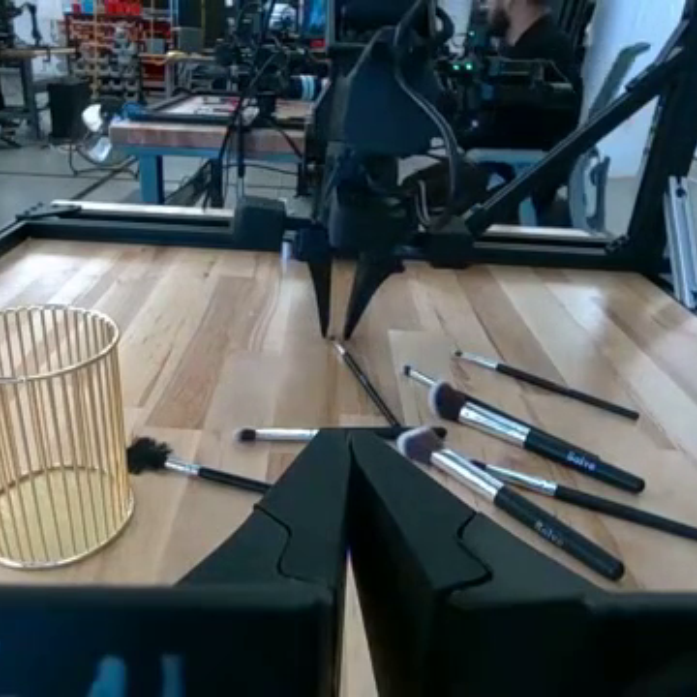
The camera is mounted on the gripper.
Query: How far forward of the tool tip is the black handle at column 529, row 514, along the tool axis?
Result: 18.5 cm forward.
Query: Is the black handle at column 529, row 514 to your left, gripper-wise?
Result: No
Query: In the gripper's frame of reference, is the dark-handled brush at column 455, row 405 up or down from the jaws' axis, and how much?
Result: It's 11.8 cm down.
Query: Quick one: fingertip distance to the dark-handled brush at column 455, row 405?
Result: Distance is 32.3 cm.
